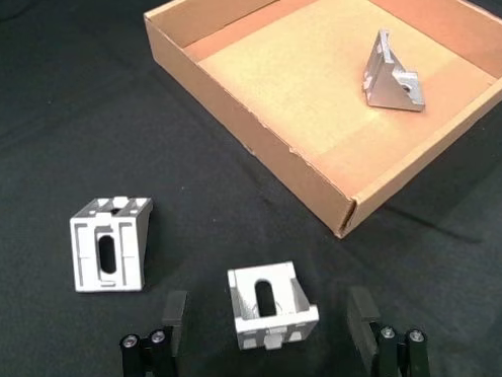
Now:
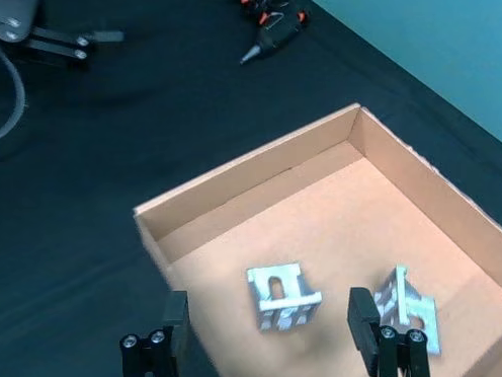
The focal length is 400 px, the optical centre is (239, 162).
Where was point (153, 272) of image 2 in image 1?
[167, 77]
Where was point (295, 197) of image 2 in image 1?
[286, 18]
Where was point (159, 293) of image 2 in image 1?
[175, 91]
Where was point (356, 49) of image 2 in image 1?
out of view
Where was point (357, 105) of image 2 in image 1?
out of view
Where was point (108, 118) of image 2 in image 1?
out of view
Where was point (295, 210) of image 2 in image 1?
[287, 27]
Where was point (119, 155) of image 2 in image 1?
[123, 3]
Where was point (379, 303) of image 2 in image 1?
[368, 75]
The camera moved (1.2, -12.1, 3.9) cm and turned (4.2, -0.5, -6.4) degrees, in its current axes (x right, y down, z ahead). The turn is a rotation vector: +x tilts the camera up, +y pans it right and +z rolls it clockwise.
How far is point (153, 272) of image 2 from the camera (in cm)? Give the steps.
In image 1: (167, 77)
Lens distortion: small
Without the rotation = (167, 77) rotated by (-4.2, 0.5, 6.4) degrees = (180, 100)
Shift in y = 100 − 272 = -172 px
Pixels from centre = 100 − 162 = -62 px
Depth = (focal length × move down − pixels from centre × move ahead) / shift = (400 × (-12.1) − (-62) × 3.9) / (-172) = (-4840 − (-241.8)) / (-172) = -4598.2 / (-172) = 26.7 cm
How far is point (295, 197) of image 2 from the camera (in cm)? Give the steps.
In image 1: (286, 18)
Lens distortion: small
Without the rotation = (286, 18) rotated by (-4.2, 0.5, 6.4) degrees = (302, 56)
Shift in y = 56 − 197 = -141 px
Pixels from centre = 56 − 162 = -106 px
Depth = (focal length × move down − pixels from centre × move ahead) / shift = (400 × (-12.1) − (-106) × 3.9) / (-141) = (-4840 − (-413.4)) / (-141) = -4426.6 / (-141) = 31.4 cm
